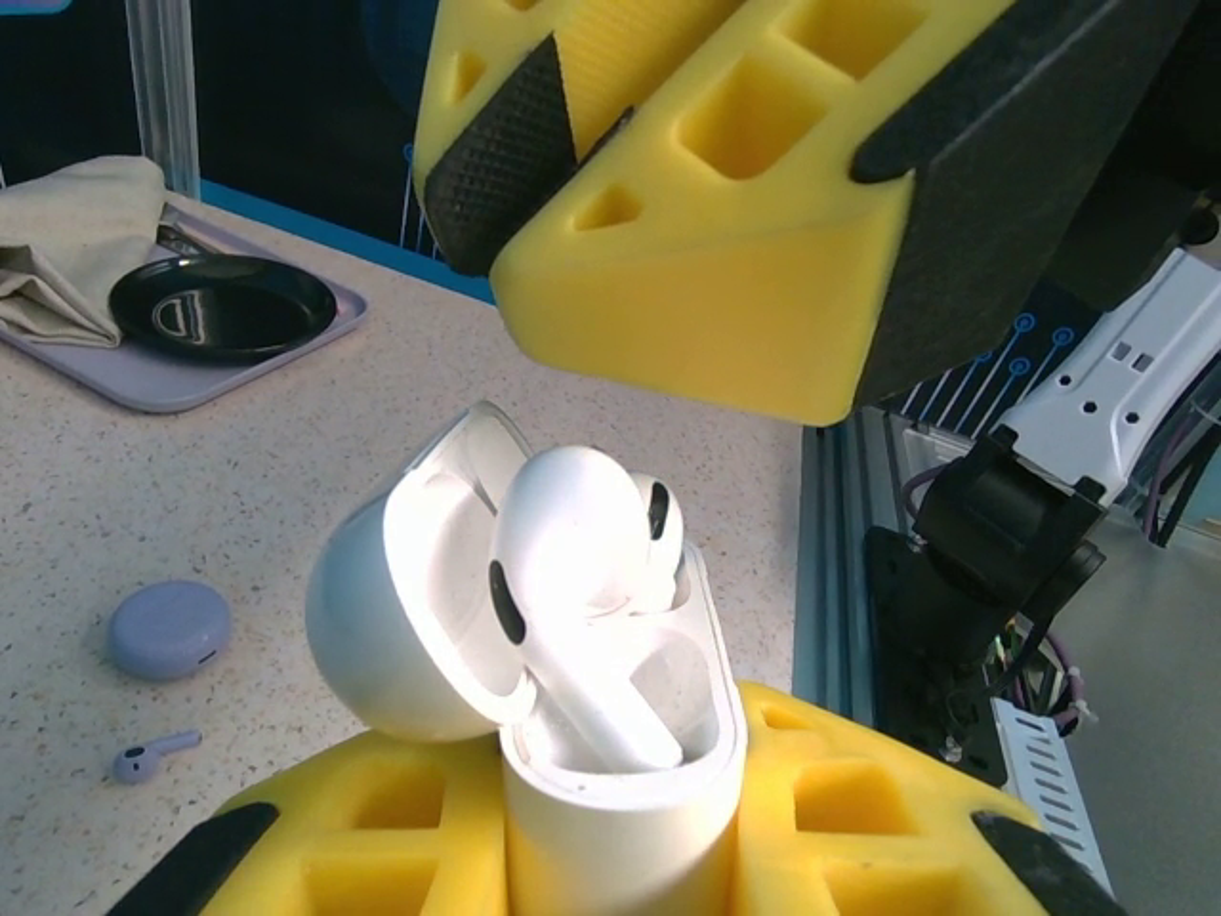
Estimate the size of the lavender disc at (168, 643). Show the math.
True span ≈ 4.7 cm
Edge pixels: (168, 581), (168, 680)
Apparent span = 680 - 581 = 99 px
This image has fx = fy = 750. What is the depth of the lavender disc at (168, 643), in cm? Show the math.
Depth = focal length * true span / apparent span = 750 * 4.7 / 99 = 35.6 cm
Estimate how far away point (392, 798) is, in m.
0.066
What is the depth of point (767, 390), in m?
0.080
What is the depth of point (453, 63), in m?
0.081
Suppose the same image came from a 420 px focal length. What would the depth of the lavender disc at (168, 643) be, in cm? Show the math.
Depth = focal length * true span / apparent span = 420 * 4.7 / 99 = 19.9 cm
